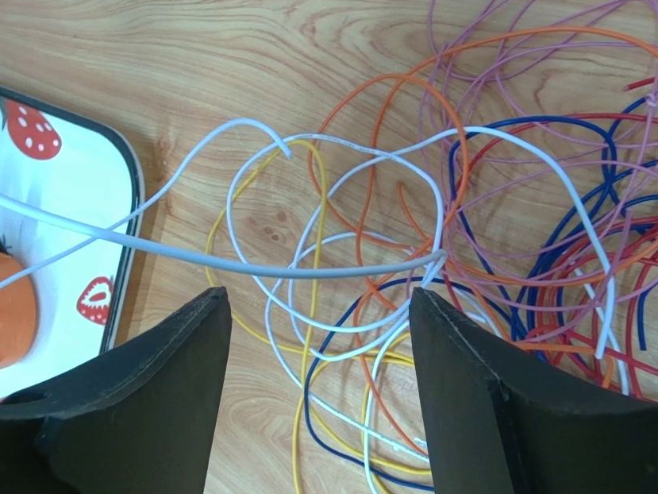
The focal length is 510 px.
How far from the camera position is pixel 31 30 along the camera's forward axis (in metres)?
0.354

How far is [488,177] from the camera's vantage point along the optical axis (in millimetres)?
212

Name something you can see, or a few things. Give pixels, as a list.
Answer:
- held white cable [177,252]

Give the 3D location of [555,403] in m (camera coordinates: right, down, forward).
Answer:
(0.029, 0.020, 0.067)

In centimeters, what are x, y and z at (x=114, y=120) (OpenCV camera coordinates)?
(-13.4, -7.9, 31.7)

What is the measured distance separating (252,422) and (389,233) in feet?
0.415

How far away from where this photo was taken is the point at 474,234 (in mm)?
215

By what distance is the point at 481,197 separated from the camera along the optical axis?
213 millimetres

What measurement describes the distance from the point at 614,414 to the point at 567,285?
15.9 centimetres

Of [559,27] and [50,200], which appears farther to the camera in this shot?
[50,200]

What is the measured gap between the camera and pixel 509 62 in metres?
0.207

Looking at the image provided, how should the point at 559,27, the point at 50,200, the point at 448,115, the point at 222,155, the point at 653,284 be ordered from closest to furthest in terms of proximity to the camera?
the point at 653,284 → the point at 559,27 → the point at 448,115 → the point at 222,155 → the point at 50,200

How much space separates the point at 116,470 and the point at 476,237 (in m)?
0.175

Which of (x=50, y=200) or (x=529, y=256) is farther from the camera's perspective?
(x=50, y=200)

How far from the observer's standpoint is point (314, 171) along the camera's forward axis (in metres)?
0.251

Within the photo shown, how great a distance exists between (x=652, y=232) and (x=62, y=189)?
33.1 cm

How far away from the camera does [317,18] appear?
0.247 m

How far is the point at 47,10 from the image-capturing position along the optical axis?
345 mm
